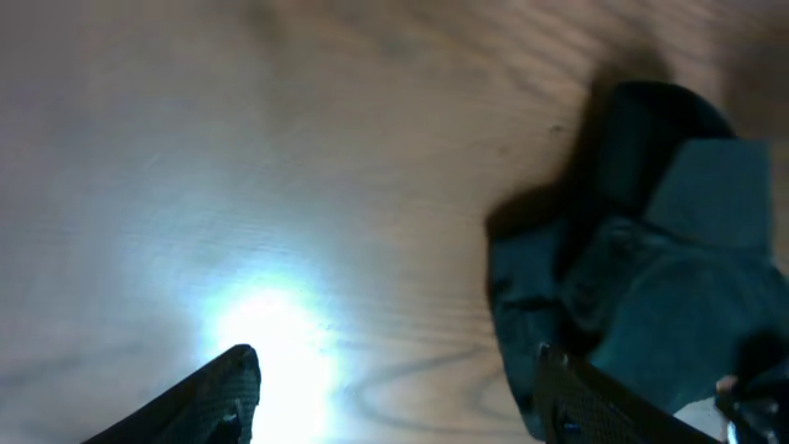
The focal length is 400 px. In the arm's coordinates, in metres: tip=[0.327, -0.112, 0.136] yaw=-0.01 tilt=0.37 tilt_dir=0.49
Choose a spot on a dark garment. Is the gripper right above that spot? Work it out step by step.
Dark garment: pixel (576, 296)
Where the gripper would land: (312, 213)
Error right in the image ≈ 0.158 m
Error up in the image ≈ -0.055 m
Image right, in the arm's axes = (cos(yaw), sin(yaw)) = (cos(-0.01), sin(-0.01)) = (1.000, -0.010)
Image up, in the arm's axes = (-sin(yaw), cos(yaw)) = (0.010, 1.000)
Move = error right · image right + error up · image up = 0.158 · (1.000, -0.010) + (-0.055) · (0.010, 1.000) = (0.157, -0.057) m
Goal = tip + move = (0.327, -0.112) + (0.157, -0.057) = (0.484, -0.169) m
Length of the move = √(0.157² + (-0.057)²) = 0.167 m
Lined up (within 0.02 m)? 0.167 ≥ 0.02, so no
